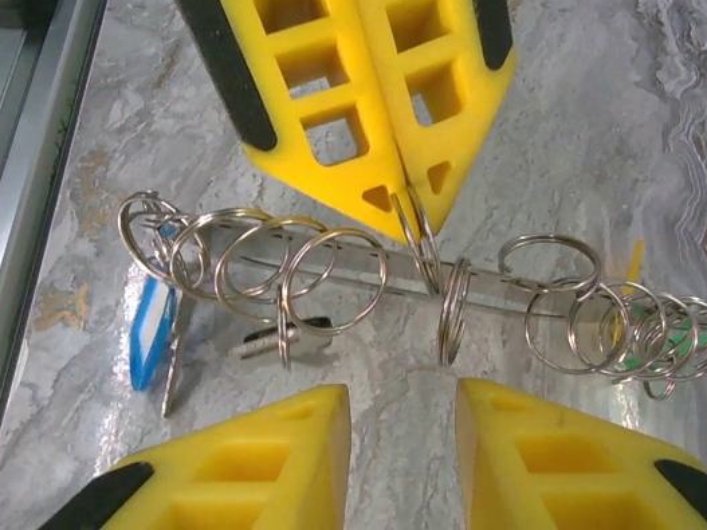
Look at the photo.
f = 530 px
Prompt: If paper is unrolled rightward across the image from beyond both, which of the grey key located at (x=270, y=345) or the blue tag located at (x=149, y=332) vanishes under it first?
Response: The blue tag.

Prompt: If the image were rotated 180 degrees in its own plane, which side of the grey key located at (x=270, y=345) would the blue tag located at (x=149, y=332) be on, left or right?
Response: Right.

